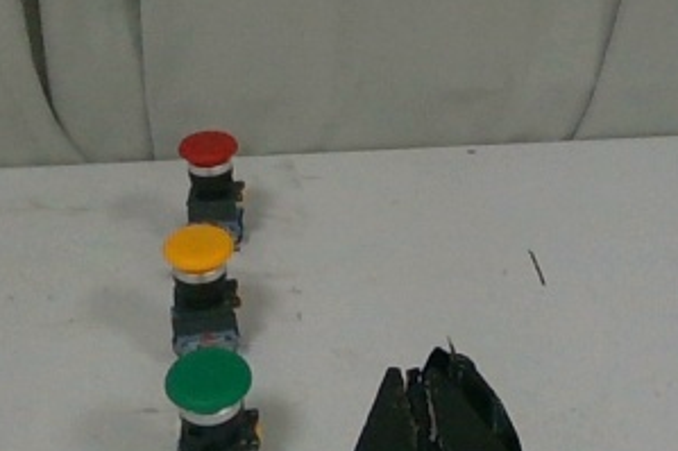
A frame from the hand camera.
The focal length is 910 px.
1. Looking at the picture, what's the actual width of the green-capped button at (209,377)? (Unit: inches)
1.5in
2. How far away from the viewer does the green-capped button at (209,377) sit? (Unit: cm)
39.9cm
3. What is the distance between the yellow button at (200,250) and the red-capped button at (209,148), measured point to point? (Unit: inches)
4.5in
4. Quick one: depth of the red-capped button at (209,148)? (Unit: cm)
57.9cm
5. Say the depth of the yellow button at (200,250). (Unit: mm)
481mm
